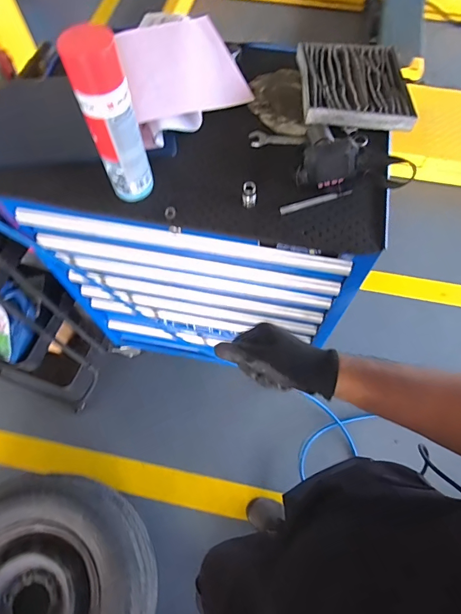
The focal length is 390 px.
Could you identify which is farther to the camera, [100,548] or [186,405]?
[186,405]

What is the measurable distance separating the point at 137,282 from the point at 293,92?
54.0cm

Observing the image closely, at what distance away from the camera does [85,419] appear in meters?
1.48

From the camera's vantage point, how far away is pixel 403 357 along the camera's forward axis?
1.92 m

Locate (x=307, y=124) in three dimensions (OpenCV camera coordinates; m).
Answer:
(0.136, -0.324, 0.685)

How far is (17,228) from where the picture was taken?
0.75 metres

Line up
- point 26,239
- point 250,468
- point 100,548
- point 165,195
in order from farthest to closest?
point 250,468
point 100,548
point 26,239
point 165,195

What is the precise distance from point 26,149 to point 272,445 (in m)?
1.19

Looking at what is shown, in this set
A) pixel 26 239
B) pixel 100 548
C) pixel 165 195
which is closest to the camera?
pixel 165 195

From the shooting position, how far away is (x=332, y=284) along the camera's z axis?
0.72 metres

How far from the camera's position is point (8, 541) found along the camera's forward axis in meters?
1.15

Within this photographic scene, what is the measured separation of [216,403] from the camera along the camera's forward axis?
1.47 metres

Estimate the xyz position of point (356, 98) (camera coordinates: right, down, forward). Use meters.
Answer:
(0.227, -0.374, 0.695)

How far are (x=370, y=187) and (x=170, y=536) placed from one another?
1.25 meters

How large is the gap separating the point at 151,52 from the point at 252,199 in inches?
14.89

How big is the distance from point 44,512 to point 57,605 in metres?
0.25

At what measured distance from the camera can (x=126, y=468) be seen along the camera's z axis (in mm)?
1446

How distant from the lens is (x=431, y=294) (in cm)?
167.5

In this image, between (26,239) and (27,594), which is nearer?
(26,239)

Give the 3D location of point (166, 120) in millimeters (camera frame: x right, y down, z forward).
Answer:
(-117, -340, 703)

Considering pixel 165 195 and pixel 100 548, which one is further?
pixel 100 548

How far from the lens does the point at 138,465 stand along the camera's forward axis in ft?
4.72

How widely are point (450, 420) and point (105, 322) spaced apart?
103.7 centimetres
